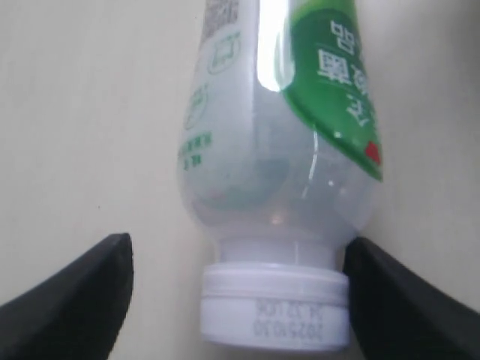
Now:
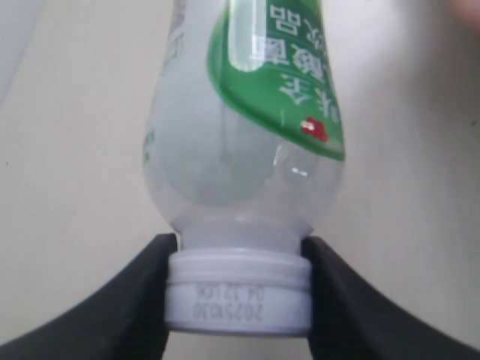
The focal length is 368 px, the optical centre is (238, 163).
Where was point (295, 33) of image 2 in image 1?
moved
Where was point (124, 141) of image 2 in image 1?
[87, 110]
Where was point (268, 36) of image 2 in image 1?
moved
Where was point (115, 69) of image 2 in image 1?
[79, 20]
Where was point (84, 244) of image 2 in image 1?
[41, 240]
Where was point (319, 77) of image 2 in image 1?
moved
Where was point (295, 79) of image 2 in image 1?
moved
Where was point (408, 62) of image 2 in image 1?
out of view
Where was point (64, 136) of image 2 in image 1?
[24, 106]
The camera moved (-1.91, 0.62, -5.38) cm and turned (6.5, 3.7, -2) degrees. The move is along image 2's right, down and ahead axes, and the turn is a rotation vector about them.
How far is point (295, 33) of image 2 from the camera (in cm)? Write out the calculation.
Same point in image 1: it moved, so can't triangulate
Depth by eye ≈ 10.1 cm
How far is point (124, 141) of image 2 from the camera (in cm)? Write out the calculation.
Same point in image 1: (87, 110)
Lens distortion: small
With the camera's turn undone = (87, 110) rotated by (-6.5, -3.7, 2) degrees = (62, 145)
Disparity in x = 62 - 124 = -62 px
Pixels from centre = 62 - 238 = -176 px
Depth = (focal length * move right - pixels from centre * move ahead) / disparity = (368 * (-1.91) - (-176) * (-5.38)) / (-62) = (-702.88 - 946.88) / (-62) = -1649.76 / (-62) = 26.6 cm
